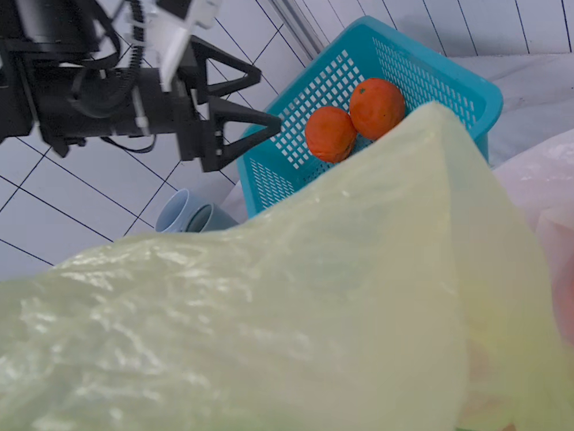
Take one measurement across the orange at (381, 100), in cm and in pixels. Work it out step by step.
Real size ≈ 7.0 cm
Opposite edges: (353, 123), (397, 88)
Size in the image = √((397 - 353)² + (123 - 88)²) = 56 px
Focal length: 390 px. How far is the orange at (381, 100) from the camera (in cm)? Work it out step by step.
Distance = focal length · real size / size in the image = 390 · 7.0 / 56 = 48.8 cm
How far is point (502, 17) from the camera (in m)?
0.472
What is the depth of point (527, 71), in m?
0.455
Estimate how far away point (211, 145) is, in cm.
38.0
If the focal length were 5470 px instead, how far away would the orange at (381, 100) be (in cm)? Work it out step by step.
Distance = focal length · real size / size in the image = 5470 · 7.0 / 56 = 683.8 cm
